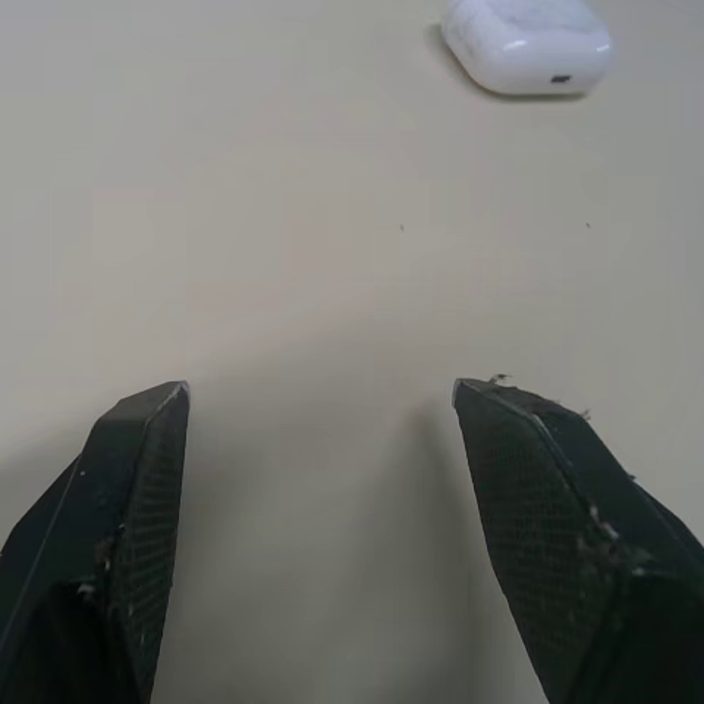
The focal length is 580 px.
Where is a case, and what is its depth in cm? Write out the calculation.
Position in the image: (528, 41)
Endpoints: (448, 48), (612, 48)
Span in the image = 612 − 448 = 164 px
Actual span ≈ 5.3 cm
Depth = focal length × actual span / span in the image = 580 × 5.3 / 164 = 18.7 cm
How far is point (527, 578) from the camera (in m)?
0.074
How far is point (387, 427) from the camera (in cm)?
11.2
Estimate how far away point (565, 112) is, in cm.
19.3
